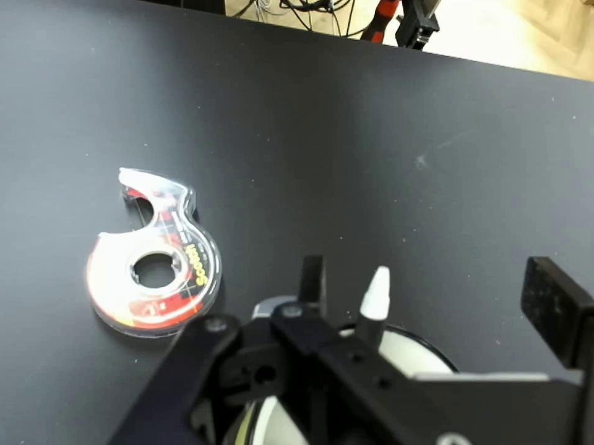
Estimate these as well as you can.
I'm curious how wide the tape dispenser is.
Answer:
It's about 6.5 cm across.
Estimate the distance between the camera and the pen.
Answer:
I'd say 16.7 cm.
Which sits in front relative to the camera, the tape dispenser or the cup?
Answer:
The cup, by the look of it.
